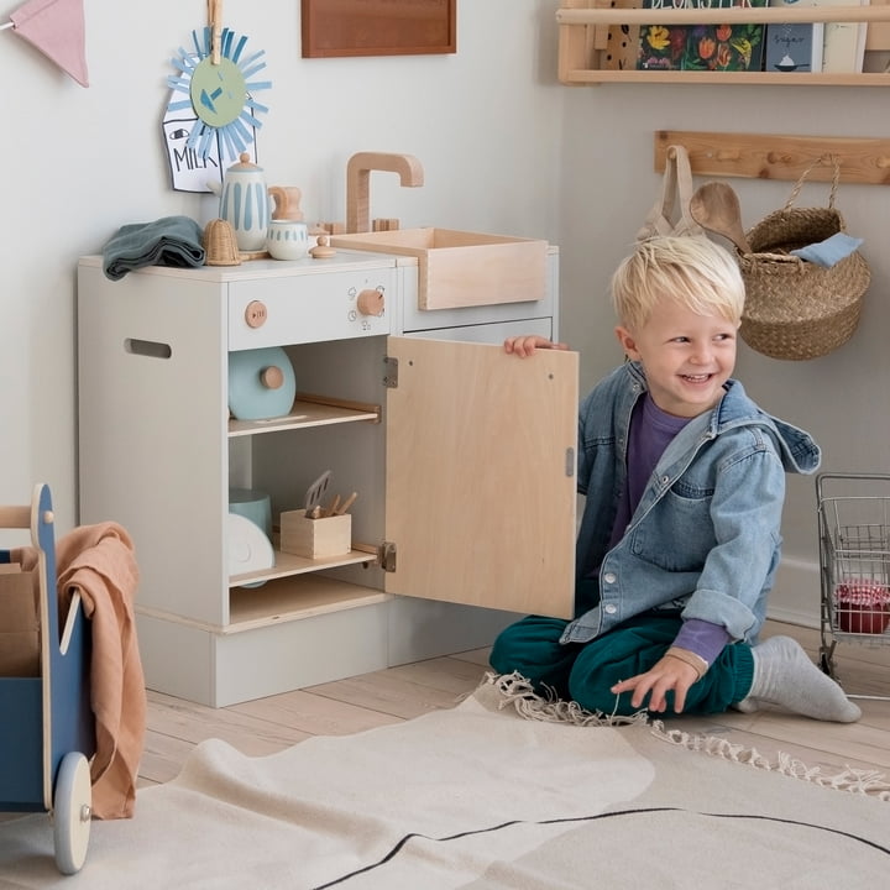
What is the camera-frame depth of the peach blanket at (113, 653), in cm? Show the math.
Opposite edges: (93, 524), (112, 819)
Real size across the line of sight ~ 35.1 cm
Apparent size = sqrt((112 - 93)**2 + (819 - 524)**2) = 296 px
Focal length ~ 2790 px
Distance from the camera = focal length * real size / apparent size = 2790 * 35.1 / 296 = 330.8 cm
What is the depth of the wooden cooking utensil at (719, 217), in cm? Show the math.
Opposite edges: (722, 182), (740, 253)
Real size across the line of sight ~ 12.4 cm
Apparent size = sqrt((740 - 722)**2 + (253 - 182)**2) = 73 px
Distance from the camera = focal length * real size / apparent size = 2790 * 12.4 / 73 = 473.9 cm
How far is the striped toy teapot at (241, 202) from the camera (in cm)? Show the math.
Opposite edges: (244, 153), (244, 252)
Real size across the line of sight ~ 15.7 cm
Apparent size = 252 - 153 = 99 px
Distance from the camera = focal length * real size / apparent size = 2790 * 15.7 / 99 = 442.5 cm
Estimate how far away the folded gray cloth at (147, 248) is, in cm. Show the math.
Opposite edges: (101, 255), (203, 239)
Real size across the line of sight ~ 15.2 cm
Apparent size = sqrt((203 - 101)**2 + (255 - 239)**2) = 103 px
Distance from the camera = focal length * real size / apparent size = 2790 * 15.2 / 103 = 411.7 cm
